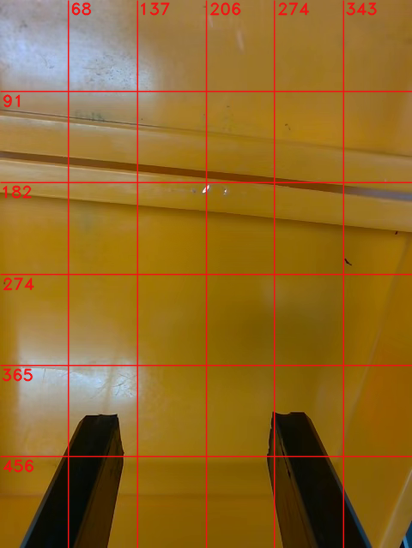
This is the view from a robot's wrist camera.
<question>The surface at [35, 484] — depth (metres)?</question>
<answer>0.291 meters</answer>
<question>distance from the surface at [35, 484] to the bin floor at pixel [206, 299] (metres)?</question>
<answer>0.228 meters</answer>
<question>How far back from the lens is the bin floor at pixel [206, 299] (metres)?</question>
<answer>0.244 meters</answer>
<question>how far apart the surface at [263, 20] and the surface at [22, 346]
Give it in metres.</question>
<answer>0.265 meters</answer>
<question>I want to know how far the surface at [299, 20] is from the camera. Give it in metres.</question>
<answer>0.191 meters</answer>
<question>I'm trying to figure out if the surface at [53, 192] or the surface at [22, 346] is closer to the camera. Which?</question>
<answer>the surface at [53, 192]</answer>
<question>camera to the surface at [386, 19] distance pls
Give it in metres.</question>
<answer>0.193 meters</answer>
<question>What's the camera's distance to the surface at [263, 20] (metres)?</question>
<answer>0.189 meters</answer>
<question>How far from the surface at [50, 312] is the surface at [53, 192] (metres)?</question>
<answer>0.115 meters</answer>
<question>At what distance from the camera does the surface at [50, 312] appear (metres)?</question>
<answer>0.238 meters</answer>
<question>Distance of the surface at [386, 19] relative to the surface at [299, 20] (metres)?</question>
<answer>0.051 meters</answer>
